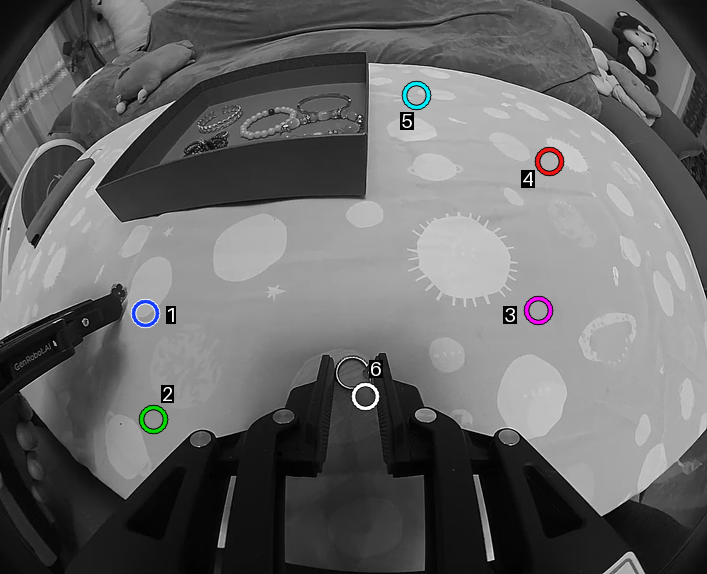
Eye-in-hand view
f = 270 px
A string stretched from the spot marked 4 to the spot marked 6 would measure 28.5 cm.
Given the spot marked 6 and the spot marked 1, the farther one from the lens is the spot marked 1.
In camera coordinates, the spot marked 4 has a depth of 20.5 cm.
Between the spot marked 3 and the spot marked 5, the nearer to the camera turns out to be the spot marked 3.
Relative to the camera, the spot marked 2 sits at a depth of 11.7 cm.
